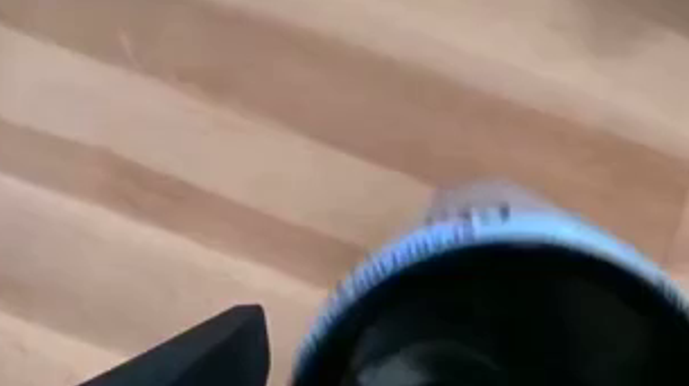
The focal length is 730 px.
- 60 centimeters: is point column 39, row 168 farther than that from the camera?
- No.
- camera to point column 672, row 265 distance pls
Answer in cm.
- 22.4 centimeters.
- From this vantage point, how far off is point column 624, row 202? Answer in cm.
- 22.6 centimeters.
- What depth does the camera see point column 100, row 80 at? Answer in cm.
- 25.1 centimeters.
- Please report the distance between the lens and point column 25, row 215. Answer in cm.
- 25.7 centimeters.
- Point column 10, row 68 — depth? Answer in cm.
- 25.6 centimeters.
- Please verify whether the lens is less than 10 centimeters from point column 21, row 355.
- No.
